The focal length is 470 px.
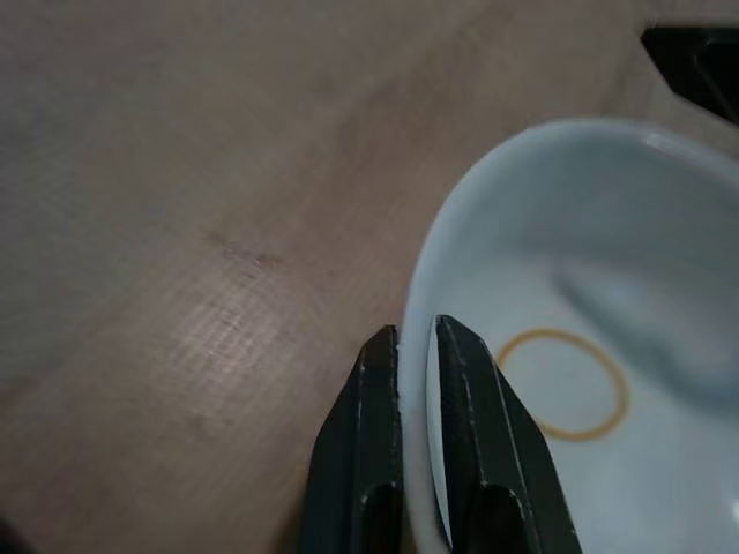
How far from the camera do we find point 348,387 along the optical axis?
0.080 meters

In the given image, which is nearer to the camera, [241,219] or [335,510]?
[335,510]

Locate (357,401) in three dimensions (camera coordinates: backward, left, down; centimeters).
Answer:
(-7.6, 0.3, 2.0)

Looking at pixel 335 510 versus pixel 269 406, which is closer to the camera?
pixel 335 510

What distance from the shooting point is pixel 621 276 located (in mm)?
137

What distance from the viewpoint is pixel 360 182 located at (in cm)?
17.1

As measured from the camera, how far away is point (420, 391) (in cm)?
8.3

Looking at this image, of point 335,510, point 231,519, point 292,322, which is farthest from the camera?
point 292,322

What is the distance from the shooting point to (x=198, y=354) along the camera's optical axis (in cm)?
12.2

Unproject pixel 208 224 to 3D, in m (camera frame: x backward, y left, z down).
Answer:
(-0.142, 0.050, -0.016)

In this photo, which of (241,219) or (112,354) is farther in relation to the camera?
(241,219)

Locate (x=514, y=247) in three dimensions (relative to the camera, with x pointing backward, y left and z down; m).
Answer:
(-0.130, -0.039, -0.008)

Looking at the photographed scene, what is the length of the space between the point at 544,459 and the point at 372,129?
148mm

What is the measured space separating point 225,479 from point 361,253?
0.257 ft

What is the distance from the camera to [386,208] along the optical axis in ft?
0.556

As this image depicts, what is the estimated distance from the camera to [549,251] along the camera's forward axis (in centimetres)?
13.5

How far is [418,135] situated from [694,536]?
0.519 feet

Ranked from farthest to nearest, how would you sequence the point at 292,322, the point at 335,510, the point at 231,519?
the point at 292,322
the point at 231,519
the point at 335,510

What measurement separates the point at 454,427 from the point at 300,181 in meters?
0.111

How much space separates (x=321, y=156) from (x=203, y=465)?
109mm

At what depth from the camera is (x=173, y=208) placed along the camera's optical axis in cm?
14.1

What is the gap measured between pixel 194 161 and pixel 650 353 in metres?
0.152

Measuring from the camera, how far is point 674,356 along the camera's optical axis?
135 mm
